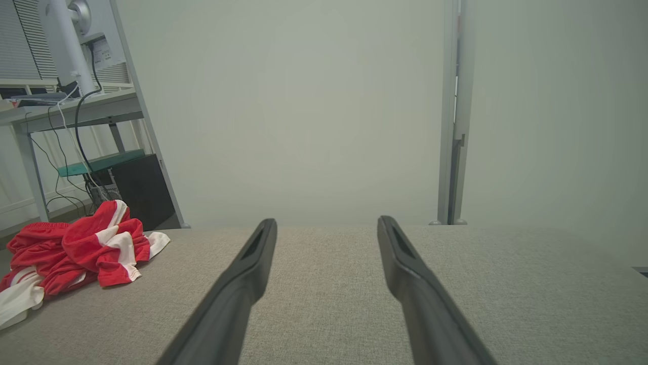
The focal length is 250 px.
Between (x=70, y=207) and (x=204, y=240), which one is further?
(x=70, y=207)

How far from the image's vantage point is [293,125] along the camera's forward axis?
2.516ft

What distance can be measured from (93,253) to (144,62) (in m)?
0.700

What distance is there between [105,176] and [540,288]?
5.757ft

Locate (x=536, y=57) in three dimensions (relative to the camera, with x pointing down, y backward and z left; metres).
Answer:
(-0.352, -0.579, -0.508)

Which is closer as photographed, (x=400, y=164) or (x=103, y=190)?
(x=400, y=164)

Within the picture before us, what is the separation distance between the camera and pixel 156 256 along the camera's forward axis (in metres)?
0.482

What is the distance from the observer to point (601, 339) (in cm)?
22.7

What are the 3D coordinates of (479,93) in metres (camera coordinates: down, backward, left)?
(-0.285, -0.637, -0.400)

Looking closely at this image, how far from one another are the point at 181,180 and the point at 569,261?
1.075 metres

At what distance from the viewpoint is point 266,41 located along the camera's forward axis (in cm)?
69.6

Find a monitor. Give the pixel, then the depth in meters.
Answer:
(66, 61), 0.955 meters

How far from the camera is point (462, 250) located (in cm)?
39.4

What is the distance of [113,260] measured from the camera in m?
0.411

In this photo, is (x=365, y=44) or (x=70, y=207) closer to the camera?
(x=365, y=44)

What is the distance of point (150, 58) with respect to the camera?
784 mm

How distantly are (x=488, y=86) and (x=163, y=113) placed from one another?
3.252ft

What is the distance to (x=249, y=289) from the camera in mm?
77
